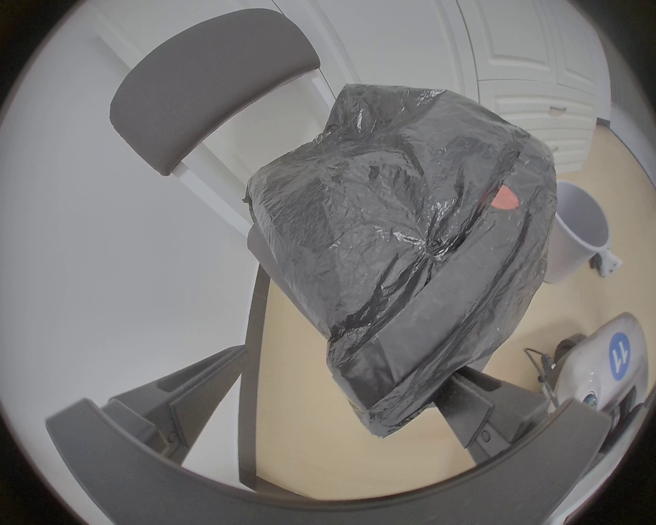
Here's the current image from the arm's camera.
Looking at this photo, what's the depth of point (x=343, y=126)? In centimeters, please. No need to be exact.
28 centimeters
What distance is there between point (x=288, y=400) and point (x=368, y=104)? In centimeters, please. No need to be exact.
86 centimeters
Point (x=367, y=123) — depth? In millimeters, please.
244 millimeters
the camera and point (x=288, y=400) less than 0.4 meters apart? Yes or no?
No
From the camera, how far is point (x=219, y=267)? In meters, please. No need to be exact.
0.64 meters
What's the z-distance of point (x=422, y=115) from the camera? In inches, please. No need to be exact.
7 inches
